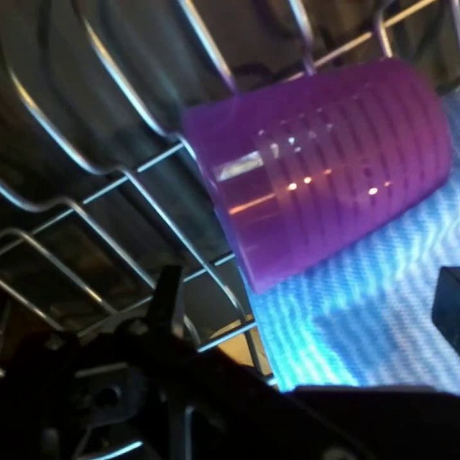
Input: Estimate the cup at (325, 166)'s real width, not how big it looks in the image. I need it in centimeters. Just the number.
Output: 6.2
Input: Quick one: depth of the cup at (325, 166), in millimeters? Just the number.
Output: 156
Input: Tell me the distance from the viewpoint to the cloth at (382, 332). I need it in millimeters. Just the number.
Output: 183
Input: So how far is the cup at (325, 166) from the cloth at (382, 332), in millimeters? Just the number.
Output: 73
